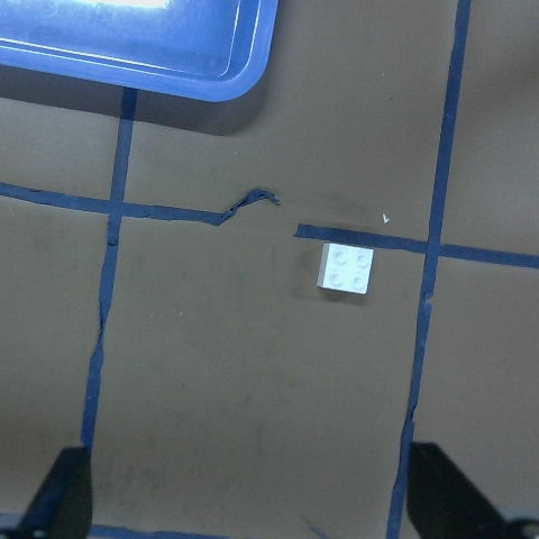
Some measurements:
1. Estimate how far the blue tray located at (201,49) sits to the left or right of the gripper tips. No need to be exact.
0.02 metres to the left
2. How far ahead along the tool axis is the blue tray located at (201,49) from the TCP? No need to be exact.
0.24 metres
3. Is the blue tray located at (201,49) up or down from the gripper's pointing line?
up
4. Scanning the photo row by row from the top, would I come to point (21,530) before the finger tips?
no
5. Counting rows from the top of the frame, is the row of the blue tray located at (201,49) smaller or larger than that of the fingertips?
smaller
